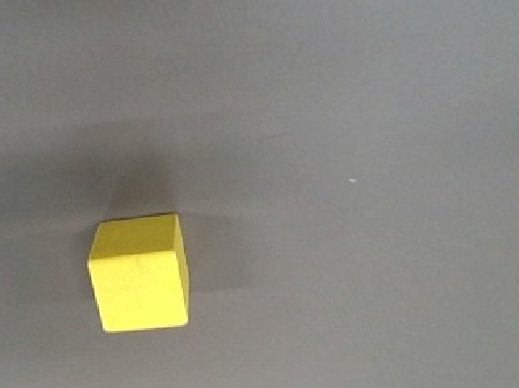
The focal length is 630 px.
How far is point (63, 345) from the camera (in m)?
0.424
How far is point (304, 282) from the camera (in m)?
0.394
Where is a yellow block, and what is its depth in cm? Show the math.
Location: (136, 262)
Endpoints: (132, 219), (144, 329)
Size in the image = √((144 − 132)² + (329 − 219)²) = 111 px
Actual size ≈ 6.4 cm
Depth = focal length × actual size / size in the image = 630 × 6.4 / 111 = 36.3 cm
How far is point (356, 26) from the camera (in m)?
0.328
